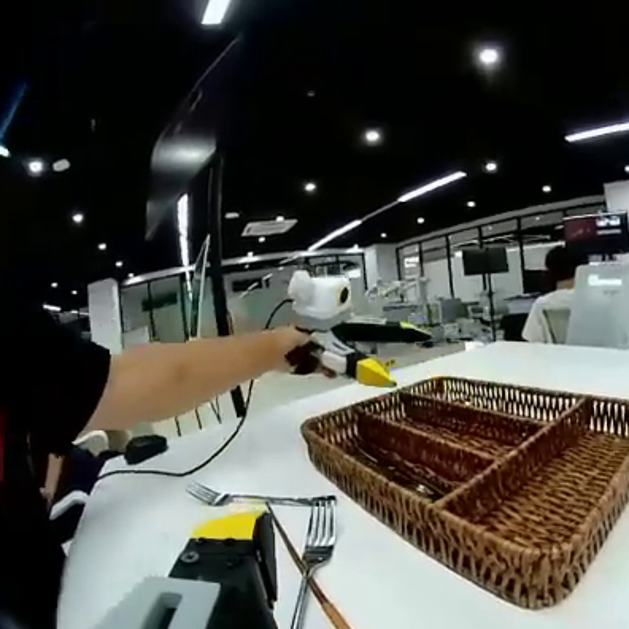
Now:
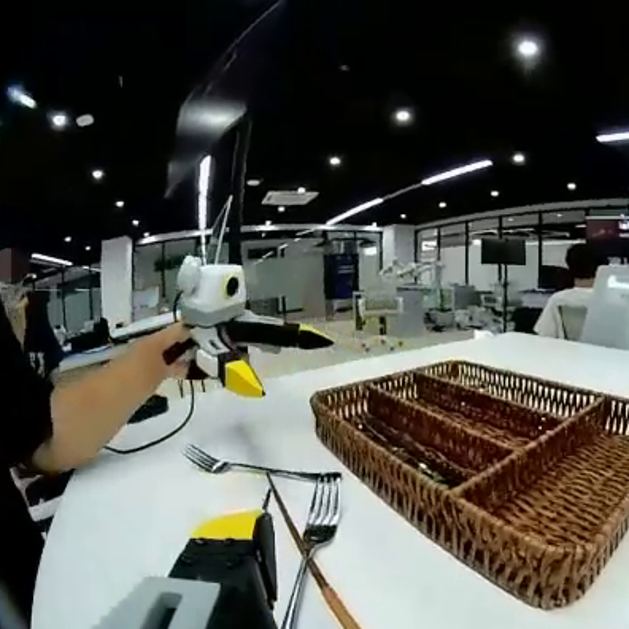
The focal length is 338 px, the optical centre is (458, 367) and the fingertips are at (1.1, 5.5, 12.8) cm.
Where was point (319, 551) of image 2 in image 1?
[318, 570]
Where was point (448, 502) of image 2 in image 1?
[432, 515]
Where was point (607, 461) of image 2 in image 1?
[592, 460]
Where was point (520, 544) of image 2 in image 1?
[499, 548]
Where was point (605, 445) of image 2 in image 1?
[590, 445]
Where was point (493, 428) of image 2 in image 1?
[479, 439]
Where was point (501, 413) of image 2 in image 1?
[485, 424]
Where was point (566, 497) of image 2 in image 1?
[552, 500]
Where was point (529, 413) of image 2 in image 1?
[512, 422]
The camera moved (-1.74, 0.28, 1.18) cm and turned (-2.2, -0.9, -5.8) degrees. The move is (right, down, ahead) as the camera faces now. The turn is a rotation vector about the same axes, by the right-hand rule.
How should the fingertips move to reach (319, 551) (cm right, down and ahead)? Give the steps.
Match in image 1: (318, 570)
Lens distortion: too large to triangulate
Depth ≈ 20.3 cm
Right of the camera ≈ -10.1 cm
Down from the camera ≈ 13.4 cm
From the fingertips = (right, down, depth) - fingertips = (-10.1, 13.4, 20.3) - (1.1, 5.5, 12.8) = (-11.2, 7.9, 7.5) cm
Between the fingers? no
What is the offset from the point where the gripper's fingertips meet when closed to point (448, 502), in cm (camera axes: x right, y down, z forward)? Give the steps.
Match in image 1: (432, 515)
Lens distortion: too large to triangulate
Depth ≈ 20.0 cm
Right of the camera ≈ -0.6 cm
Down from the camera ≈ 8.5 cm
From the fingertips = (right, down, depth) - fingertips = (-0.6, 8.5, 20.0) - (1.1, 5.5, 12.8) = (-1.7, 3.0, 7.2) cm
Between the fingers? no
